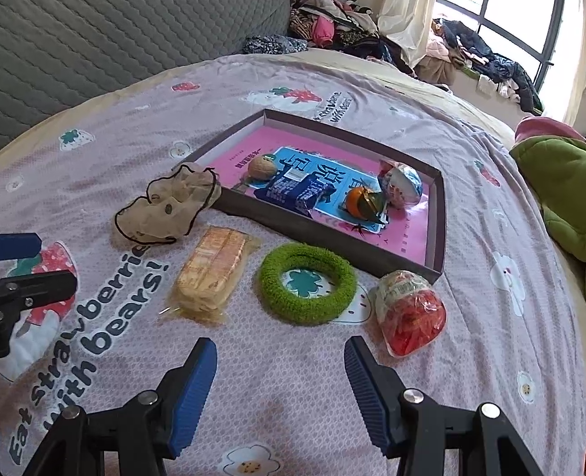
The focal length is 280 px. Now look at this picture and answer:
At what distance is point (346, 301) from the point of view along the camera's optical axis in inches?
7.98

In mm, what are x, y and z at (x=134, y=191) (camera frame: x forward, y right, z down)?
(278, -180, -59)

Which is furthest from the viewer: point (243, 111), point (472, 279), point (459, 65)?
point (459, 65)

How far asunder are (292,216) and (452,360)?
0.636 ft

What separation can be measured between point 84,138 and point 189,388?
0.497 meters

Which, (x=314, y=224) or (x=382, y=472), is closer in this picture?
(x=382, y=472)

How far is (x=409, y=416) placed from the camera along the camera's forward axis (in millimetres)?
63

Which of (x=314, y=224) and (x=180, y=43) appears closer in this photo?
(x=314, y=224)

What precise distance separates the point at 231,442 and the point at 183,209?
0.177 m

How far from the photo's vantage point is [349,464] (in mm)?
127

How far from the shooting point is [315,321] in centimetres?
19.4

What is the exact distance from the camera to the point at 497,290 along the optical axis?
256 mm

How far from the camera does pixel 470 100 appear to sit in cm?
200.9

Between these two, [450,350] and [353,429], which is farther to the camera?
[450,350]

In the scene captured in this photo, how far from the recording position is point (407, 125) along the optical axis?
0.550 metres

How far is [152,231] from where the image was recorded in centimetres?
21.1

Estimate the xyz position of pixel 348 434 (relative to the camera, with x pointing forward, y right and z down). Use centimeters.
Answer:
(14.2, 3.8, 12.4)

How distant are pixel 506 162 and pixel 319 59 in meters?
0.909

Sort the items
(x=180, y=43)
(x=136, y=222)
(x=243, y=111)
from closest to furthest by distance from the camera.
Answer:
(x=136, y=222) → (x=243, y=111) → (x=180, y=43)

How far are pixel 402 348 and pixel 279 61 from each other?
953 mm

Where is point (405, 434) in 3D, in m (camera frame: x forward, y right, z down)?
(0.057, 0.032, 0.053)

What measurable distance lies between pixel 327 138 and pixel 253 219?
0.219 m

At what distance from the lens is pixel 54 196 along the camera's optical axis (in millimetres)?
258
